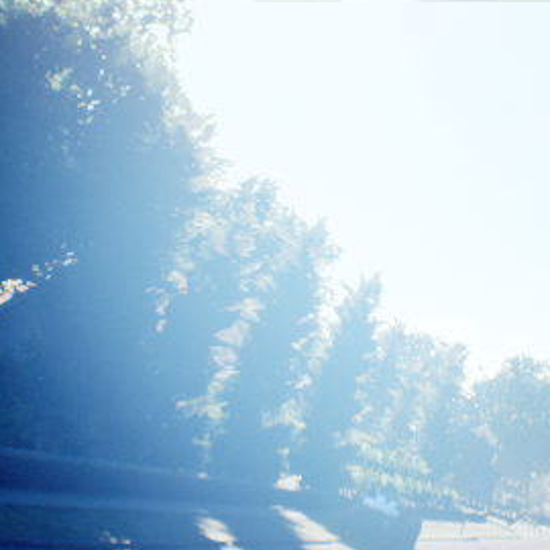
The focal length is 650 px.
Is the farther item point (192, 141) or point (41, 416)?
point (192, 141)

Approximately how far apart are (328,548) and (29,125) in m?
14.9

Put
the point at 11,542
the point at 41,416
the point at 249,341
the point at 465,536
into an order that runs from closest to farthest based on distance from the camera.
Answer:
the point at 11,542 → the point at 41,416 → the point at 249,341 → the point at 465,536

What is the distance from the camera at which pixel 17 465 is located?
16082mm

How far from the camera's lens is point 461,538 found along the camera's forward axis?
3591cm

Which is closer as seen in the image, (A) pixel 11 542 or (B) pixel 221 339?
(A) pixel 11 542

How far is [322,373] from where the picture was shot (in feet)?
102

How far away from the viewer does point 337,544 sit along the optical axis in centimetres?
2189

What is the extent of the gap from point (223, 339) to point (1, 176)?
8231mm

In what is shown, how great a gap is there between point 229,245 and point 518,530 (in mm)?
49146

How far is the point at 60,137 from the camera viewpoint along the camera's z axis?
1982cm

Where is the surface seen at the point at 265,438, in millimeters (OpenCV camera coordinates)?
(-38, 5810, 24780)

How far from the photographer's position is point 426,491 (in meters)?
42.2

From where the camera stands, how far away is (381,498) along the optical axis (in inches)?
994

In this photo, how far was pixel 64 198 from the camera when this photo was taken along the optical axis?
22.9 meters

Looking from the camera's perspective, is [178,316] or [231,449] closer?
[178,316]

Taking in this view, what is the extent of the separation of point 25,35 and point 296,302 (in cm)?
1327

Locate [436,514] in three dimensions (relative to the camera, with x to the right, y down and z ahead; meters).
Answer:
(10.98, 15.57, 43.14)

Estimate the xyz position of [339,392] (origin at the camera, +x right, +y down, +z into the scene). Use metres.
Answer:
(3.25, 5.30, 30.75)

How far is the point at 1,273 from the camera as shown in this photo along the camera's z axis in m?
20.4

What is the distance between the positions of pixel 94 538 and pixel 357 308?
787 inches

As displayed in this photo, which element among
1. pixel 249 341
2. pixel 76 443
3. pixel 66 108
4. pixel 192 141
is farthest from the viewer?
pixel 249 341

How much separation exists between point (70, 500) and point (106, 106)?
1260cm
